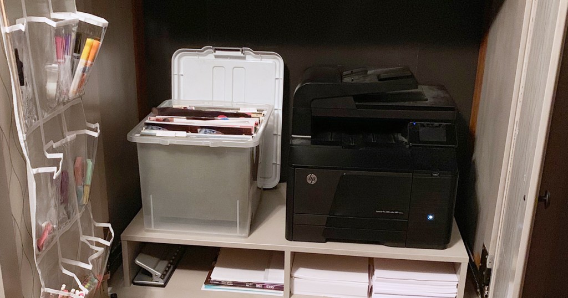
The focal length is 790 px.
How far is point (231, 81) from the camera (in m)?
2.169
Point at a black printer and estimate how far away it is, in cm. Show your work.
Location: (371, 158)
Edge pixels: (341, 66), (398, 245)
Apparent size = sqrt((398 - 341)^2 + (245 - 66)^2) = 188 px
True size ≈ 44.7 cm
Depth = focal length * true size / apparent size = 790 * 44.7 / 188 = 187.8 cm
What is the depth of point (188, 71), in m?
2.166
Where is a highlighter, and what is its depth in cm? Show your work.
Location: (80, 67)
Edge pixels: (71, 97), (90, 38)
Apparent size = sqrt((90 - 71)^2 + (97 - 38)^2) = 62 px
True size ≈ 12.5 cm
Depth = focal length * true size / apparent size = 790 * 12.5 / 62 = 159.3 cm
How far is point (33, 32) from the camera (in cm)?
150.2
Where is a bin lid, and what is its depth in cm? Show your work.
Location: (236, 88)
Edge pixels: (195, 49), (280, 143)
Apparent size = sqrt((280 - 195)^2 + (143 - 49)^2) = 127 px
True size ≈ 34.8 cm
Depth = focal length * true size / apparent size = 790 * 34.8 / 127 = 216.5 cm
